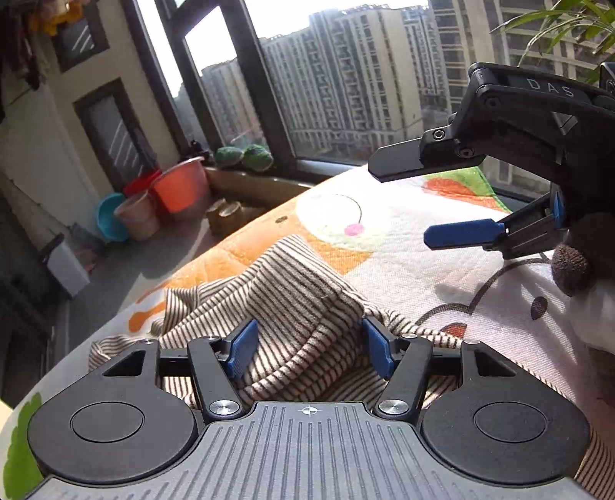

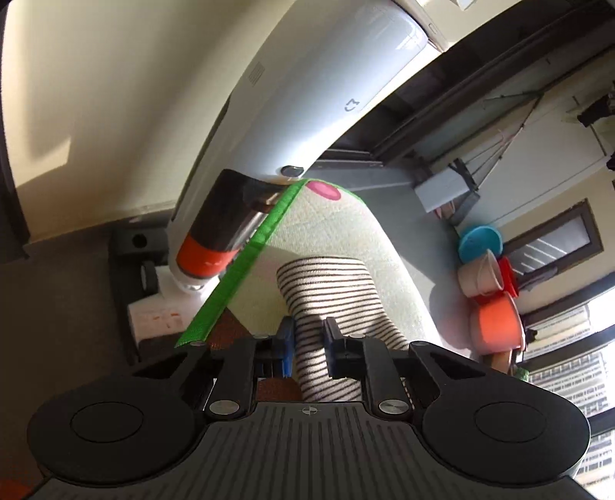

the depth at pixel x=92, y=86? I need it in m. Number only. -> 0.221
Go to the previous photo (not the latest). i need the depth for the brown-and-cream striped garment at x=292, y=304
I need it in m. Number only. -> 0.133
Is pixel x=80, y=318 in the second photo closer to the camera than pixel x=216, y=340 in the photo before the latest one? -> Nope.
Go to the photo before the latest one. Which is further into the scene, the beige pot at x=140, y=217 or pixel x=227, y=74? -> beige pot at x=140, y=217
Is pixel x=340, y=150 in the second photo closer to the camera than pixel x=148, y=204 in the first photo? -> Yep.
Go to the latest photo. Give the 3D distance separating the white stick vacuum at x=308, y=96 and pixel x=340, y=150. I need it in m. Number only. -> 1.077
